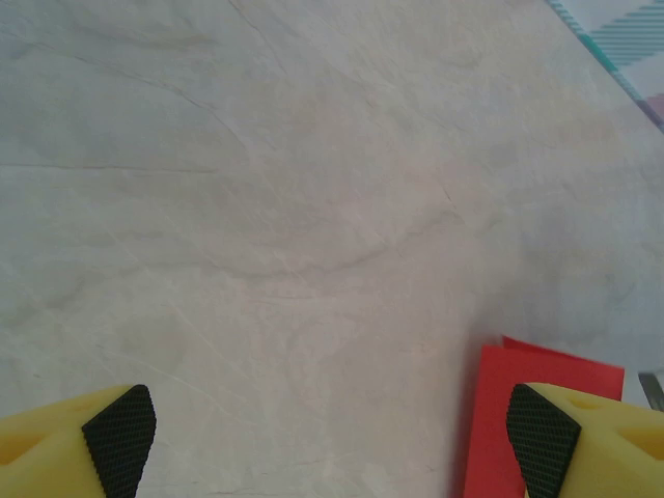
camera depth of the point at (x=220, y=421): 20 centimetres
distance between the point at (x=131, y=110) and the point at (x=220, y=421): 15 centimetres
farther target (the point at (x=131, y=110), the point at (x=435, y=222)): the point at (x=435, y=222)
